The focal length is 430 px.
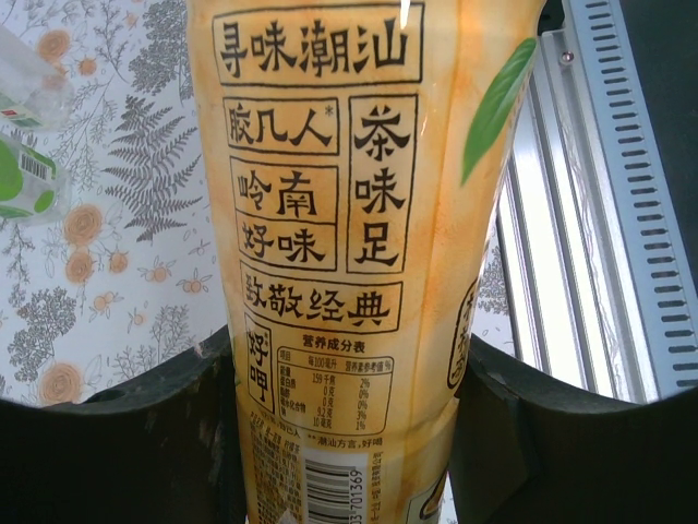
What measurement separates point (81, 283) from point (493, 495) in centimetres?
40.5

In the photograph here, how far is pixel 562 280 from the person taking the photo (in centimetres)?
32.6

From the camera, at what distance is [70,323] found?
1.237ft

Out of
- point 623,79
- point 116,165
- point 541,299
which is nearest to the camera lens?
point 541,299

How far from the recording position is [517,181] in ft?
1.143

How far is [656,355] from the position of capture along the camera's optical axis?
0.304 meters

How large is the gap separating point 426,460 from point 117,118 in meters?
0.451

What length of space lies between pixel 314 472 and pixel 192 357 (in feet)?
0.116

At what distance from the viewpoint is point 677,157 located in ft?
1.096

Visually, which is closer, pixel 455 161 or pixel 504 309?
pixel 455 161

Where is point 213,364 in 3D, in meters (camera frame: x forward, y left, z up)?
(0.089, 0.028, -0.021)

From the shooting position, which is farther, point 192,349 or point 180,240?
point 180,240

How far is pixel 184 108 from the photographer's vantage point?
41.1 cm

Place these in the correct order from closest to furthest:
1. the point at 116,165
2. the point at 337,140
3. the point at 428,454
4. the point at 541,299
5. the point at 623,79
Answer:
1. the point at 337,140
2. the point at 428,454
3. the point at 541,299
4. the point at 623,79
5. the point at 116,165

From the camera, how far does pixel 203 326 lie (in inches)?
14.10

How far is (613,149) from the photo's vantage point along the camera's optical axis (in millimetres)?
343

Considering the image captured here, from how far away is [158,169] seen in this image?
1.313 ft

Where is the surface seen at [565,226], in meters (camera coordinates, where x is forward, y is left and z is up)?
(0.335, -0.174, 0.029)

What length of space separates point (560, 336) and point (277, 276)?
1.005 feet

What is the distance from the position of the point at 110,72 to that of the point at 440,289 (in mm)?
489

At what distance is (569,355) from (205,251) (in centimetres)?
30.5

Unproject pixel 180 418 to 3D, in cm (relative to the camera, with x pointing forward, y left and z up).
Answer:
(7.2, 2.8, -2.6)

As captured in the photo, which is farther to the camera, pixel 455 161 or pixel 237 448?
pixel 237 448
